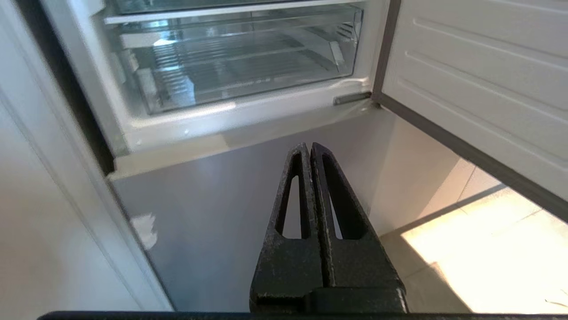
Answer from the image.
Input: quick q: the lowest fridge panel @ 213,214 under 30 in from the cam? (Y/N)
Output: Y
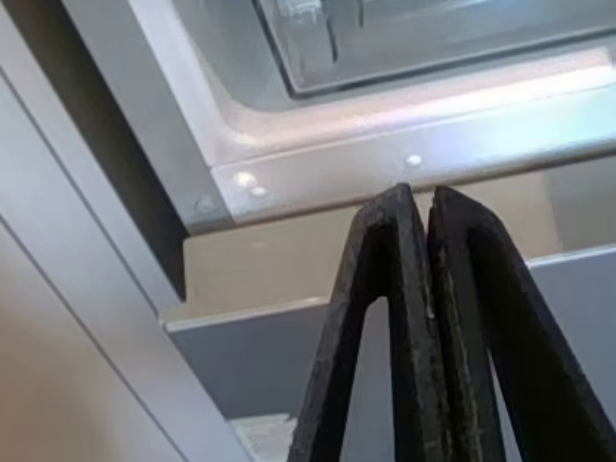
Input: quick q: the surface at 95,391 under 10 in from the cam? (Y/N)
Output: N
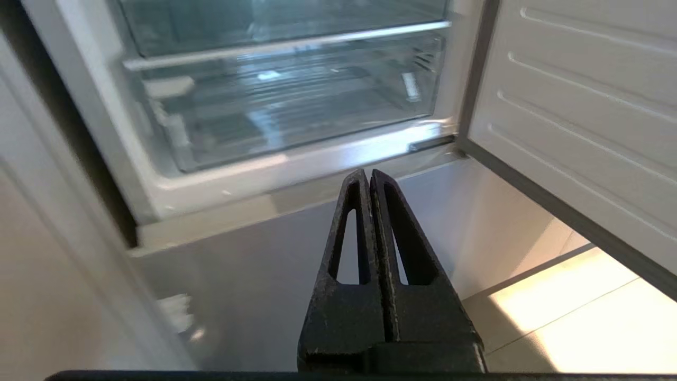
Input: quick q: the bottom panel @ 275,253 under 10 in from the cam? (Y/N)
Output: N
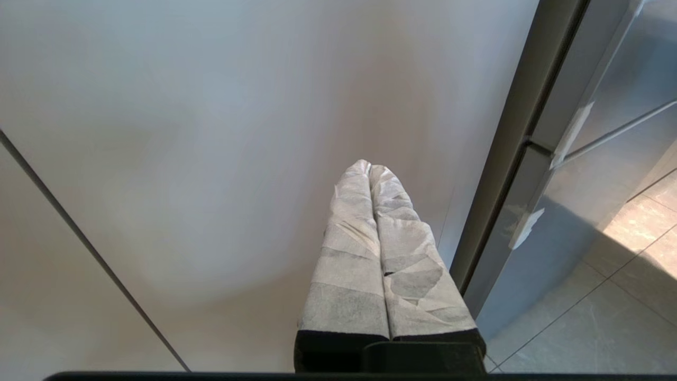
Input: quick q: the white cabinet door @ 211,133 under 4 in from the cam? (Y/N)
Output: N
